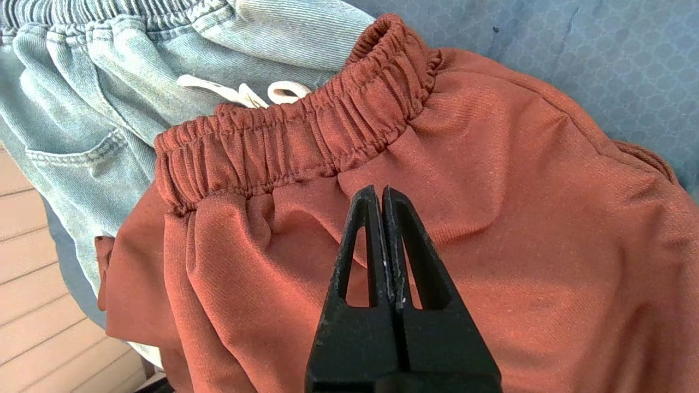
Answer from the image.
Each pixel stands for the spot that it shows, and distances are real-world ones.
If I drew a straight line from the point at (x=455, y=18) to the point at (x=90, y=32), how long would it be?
226 millimetres.
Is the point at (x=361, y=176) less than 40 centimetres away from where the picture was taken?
Yes.
